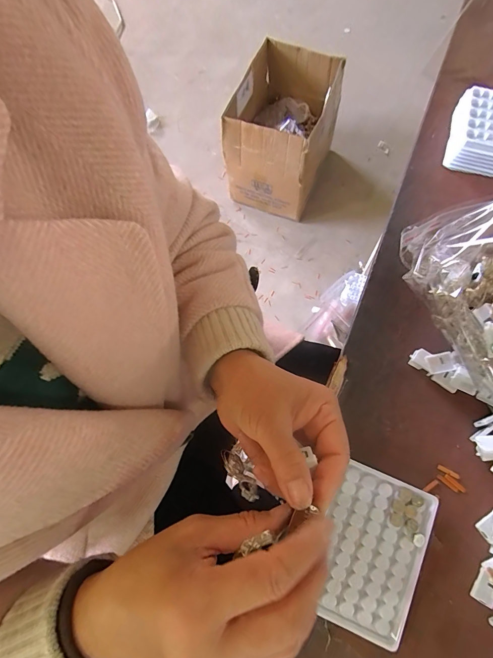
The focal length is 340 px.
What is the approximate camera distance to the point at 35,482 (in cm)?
18.2

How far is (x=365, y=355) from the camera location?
1.150ft

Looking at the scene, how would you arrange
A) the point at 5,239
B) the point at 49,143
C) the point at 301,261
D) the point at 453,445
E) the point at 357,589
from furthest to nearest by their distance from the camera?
the point at 301,261
the point at 453,445
the point at 357,589
the point at 49,143
the point at 5,239

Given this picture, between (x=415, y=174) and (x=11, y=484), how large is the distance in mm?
504

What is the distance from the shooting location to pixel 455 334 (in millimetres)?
320

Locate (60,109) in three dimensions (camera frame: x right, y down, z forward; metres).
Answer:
(-0.094, -0.111, 0.196)

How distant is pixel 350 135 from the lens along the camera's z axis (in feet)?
5.162

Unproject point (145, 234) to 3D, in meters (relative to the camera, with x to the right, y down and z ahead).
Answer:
(-0.063, -0.058, 0.229)

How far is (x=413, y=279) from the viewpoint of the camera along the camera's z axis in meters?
0.331

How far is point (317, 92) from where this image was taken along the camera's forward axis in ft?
3.995

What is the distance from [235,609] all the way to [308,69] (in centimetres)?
144.5

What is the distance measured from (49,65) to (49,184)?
5.4 cm

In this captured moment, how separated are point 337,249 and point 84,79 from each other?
113.6 centimetres

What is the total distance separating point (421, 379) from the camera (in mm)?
338

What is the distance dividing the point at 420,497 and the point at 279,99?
1.408 meters

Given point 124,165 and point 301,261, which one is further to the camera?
point 301,261

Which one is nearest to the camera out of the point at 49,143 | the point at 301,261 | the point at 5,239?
the point at 5,239

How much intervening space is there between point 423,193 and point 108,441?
0.439 metres

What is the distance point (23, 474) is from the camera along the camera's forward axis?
177 millimetres

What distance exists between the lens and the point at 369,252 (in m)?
1.216

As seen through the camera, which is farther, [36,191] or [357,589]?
[357,589]

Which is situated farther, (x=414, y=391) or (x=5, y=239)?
(x=414, y=391)

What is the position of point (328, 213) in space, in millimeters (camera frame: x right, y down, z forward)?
(319, -428, 1320)
